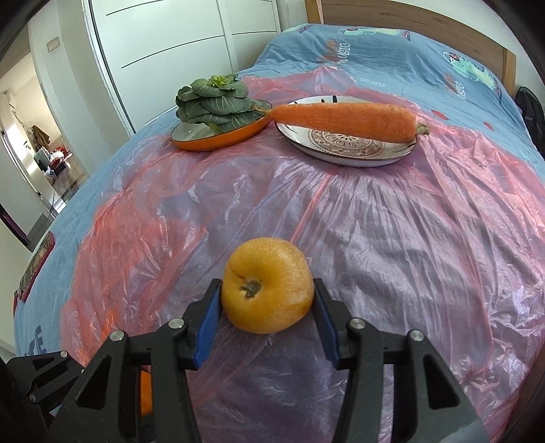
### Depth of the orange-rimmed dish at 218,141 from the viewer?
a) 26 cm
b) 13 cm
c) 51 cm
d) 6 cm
a) 26 cm

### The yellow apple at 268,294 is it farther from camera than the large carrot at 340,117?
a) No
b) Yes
a) No

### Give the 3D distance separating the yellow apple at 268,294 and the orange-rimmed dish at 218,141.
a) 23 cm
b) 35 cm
a) 23 cm

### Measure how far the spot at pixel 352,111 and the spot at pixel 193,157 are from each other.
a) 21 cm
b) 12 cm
a) 21 cm

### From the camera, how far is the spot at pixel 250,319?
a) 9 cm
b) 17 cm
a) 9 cm

